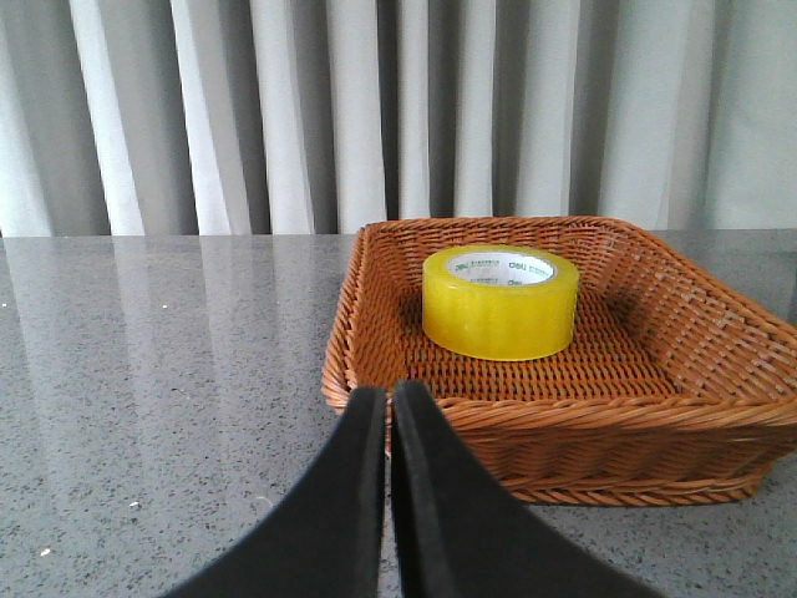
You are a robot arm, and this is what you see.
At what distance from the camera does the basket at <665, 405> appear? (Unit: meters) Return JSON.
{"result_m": 0.257}
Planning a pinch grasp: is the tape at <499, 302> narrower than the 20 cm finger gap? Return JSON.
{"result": true}
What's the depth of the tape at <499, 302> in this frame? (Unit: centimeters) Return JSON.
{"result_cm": 39.7}
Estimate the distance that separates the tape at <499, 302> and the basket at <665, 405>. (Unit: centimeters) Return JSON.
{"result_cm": 15.2}
